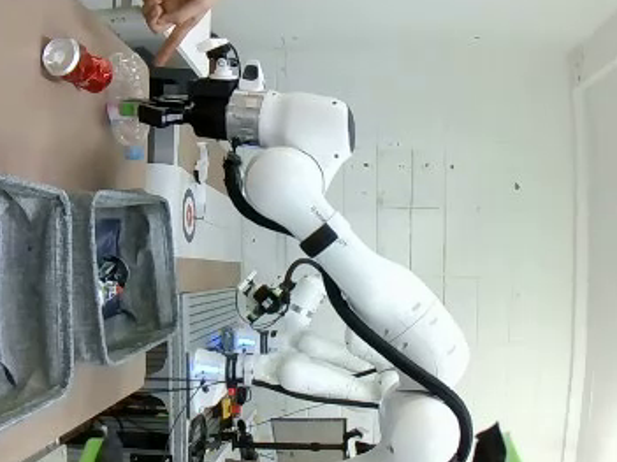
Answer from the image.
<question>what's the real distance pixel (259, 417) to pixel (359, 4)</question>
<answer>roughly 2.21 metres</answer>
<question>So how much further back is pixel (359, 4) than pixel (150, 308), then?</question>
<answer>roughly 2.26 metres</answer>
<question>I need to know if pixel (403, 190) is closer than 2 metres to the camera.</question>
<answer>no</answer>
<question>Along the viewing direction, how far away is pixel (259, 417)?</question>
<answer>roughly 3.11 metres</answer>
<question>Estimate the distance between the camera and pixel (570, 199).</question>
<answer>roughly 3.62 metres</answer>
<question>Find the distance between pixel (438, 181) and the camera.</question>
<answer>roughly 3.66 metres</answer>
<question>What's the depth to pixel (185, 325)?</question>
<answer>roughly 2.00 metres</answer>
<question>Tell me how far it is between pixel (403, 190) and pixel (150, 308).</question>
<answer>roughly 2.81 metres</answer>
